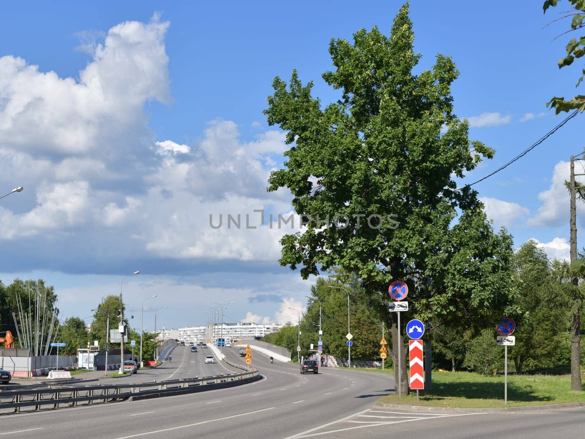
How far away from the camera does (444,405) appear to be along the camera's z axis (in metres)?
22.0

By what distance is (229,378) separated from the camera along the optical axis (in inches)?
1788

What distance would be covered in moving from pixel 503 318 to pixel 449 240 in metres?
3.51

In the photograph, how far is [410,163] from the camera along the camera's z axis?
2413 cm

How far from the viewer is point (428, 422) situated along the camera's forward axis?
1769 cm

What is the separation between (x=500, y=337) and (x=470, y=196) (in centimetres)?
669

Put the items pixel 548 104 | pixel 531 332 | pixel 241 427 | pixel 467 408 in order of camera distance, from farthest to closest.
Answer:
pixel 531 332, pixel 467 408, pixel 241 427, pixel 548 104

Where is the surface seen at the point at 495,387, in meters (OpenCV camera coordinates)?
(10.92, 9.02, 32.92)

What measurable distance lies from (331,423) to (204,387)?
21.4 meters

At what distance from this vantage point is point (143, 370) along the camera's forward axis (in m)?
78.5

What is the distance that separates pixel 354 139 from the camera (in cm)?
2451

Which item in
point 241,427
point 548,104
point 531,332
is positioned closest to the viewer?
point 548,104

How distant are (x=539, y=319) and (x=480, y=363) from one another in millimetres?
7201

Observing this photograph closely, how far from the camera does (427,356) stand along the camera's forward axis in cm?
3032

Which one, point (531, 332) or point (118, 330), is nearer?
point (531, 332)

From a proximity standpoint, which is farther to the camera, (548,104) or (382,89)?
(382,89)

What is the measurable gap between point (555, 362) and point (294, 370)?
3229 cm

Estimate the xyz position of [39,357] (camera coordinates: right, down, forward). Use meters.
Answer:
(-26.66, 14.50, 65.39)

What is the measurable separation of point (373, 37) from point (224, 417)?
16.4 m

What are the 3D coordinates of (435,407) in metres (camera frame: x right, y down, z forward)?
(5.04, 6.64, 21.72)

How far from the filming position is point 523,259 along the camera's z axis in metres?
55.2

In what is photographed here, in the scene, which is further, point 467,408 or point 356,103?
point 356,103

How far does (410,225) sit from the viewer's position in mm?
23569
